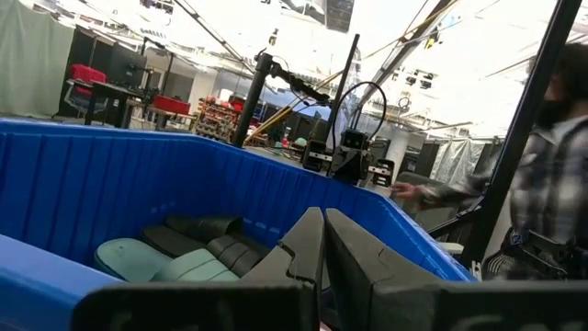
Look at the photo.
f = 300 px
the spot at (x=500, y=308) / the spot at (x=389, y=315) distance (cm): 2
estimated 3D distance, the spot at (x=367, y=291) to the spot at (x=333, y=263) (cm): 3
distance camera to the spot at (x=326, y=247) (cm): 9
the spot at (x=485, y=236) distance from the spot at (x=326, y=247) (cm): 77
